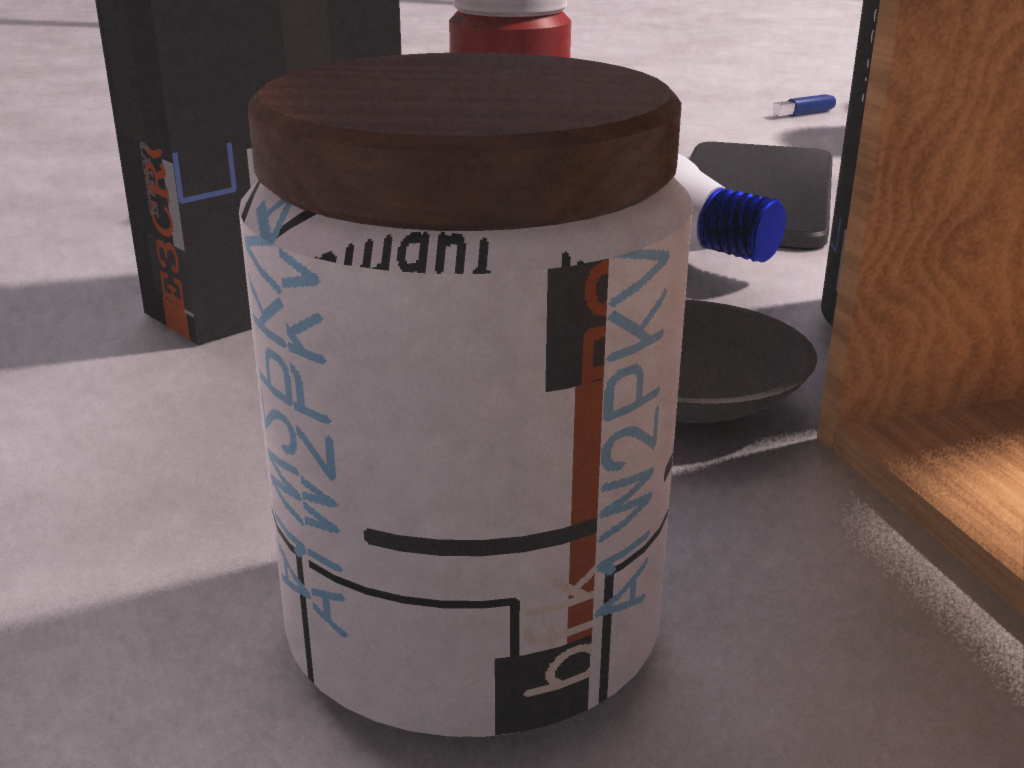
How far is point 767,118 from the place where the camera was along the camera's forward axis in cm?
71.0

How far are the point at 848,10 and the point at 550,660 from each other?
1.129 metres

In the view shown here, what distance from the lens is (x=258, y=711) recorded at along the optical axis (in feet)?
0.733

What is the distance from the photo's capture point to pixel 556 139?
0.544ft

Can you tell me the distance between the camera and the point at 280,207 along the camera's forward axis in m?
0.184

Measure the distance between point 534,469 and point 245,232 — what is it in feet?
0.212

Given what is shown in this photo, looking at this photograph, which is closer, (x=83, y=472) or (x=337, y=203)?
(x=337, y=203)

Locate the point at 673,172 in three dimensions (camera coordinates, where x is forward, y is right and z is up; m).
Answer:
(0.191, 0.028, 0.037)

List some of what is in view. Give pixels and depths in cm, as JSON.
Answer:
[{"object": "plug", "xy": [804, 105], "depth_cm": 71.1}]

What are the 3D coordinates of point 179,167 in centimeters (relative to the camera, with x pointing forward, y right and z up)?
(35.8, -10.9, 7.1)

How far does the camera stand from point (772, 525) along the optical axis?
285 millimetres

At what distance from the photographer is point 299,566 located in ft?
0.691

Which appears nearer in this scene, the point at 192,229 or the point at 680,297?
the point at 680,297

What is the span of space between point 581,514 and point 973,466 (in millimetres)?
153

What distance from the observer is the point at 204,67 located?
353 mm

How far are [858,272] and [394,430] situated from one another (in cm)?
16.6

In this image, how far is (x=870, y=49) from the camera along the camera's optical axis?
1.139 feet

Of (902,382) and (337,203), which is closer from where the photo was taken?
(337,203)
